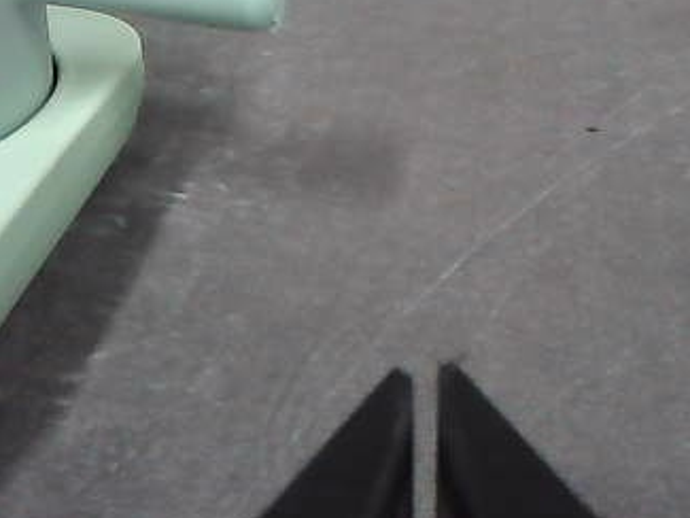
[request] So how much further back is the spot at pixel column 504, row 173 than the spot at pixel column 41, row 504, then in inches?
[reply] 5.7
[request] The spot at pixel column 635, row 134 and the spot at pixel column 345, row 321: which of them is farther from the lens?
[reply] spot at pixel column 635, row 134
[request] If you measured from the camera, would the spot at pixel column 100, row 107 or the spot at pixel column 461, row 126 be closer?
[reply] spot at pixel column 100, row 107
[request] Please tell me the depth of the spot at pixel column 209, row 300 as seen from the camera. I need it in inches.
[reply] 13.4
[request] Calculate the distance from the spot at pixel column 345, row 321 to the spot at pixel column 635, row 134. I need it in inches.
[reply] 7.7
